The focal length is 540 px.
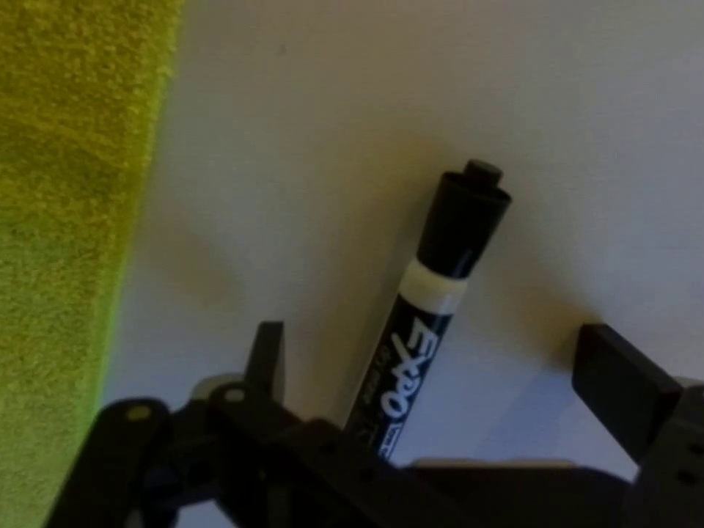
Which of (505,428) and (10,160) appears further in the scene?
(505,428)

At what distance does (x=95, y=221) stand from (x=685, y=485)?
154mm

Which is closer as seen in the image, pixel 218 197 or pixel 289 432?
pixel 289 432

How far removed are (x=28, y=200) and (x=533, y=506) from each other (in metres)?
0.153

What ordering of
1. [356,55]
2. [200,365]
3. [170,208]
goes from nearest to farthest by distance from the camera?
[356,55] → [170,208] → [200,365]

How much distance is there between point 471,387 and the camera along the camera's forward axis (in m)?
0.177

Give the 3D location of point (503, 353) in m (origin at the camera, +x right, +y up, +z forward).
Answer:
(0.047, -0.028, 0.170)

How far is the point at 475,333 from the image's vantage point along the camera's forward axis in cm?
16.8

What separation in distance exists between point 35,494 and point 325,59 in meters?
0.205

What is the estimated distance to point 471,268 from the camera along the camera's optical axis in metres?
0.146

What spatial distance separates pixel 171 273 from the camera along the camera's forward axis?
167 mm

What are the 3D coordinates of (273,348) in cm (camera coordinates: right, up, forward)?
(-2.0, -2.2, 13.8)

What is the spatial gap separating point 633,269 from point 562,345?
0.100 feet

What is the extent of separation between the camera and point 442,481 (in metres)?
0.093

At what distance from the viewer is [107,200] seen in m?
0.155

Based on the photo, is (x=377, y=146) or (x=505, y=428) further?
(x=505, y=428)

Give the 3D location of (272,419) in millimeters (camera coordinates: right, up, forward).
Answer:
(-16, -31, 106)

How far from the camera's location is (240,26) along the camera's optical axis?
5.30 inches

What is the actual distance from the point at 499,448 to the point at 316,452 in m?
0.117

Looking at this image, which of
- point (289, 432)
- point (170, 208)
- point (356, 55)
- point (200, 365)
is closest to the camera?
point (289, 432)

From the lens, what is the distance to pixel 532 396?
17.7cm

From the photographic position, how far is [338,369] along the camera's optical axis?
0.587 feet

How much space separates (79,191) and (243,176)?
4.9cm
